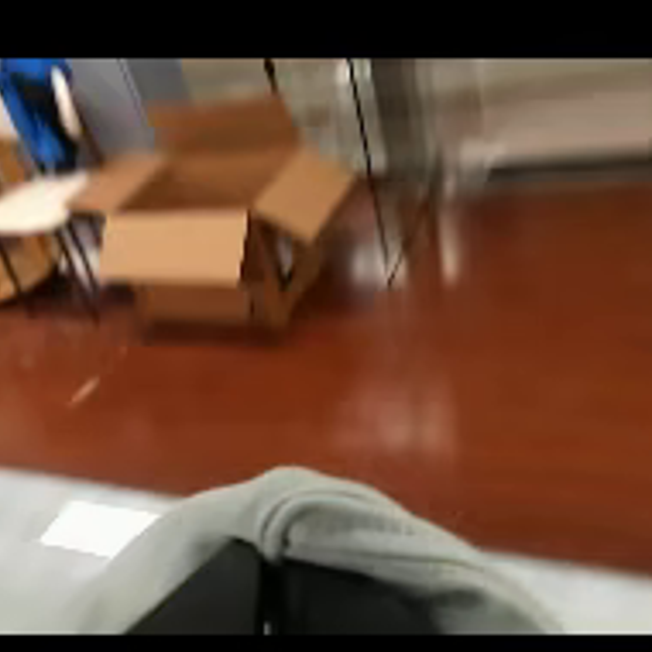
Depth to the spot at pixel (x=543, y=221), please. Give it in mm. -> About 2741 mm.
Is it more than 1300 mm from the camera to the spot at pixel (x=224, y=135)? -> yes
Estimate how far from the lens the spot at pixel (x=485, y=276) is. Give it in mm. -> Around 2551 mm.
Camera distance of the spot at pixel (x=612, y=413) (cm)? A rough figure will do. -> Close to 192 cm.
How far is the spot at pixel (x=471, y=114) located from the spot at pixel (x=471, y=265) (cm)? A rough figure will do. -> That's roughly 79 cm.
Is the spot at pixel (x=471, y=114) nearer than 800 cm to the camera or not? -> yes
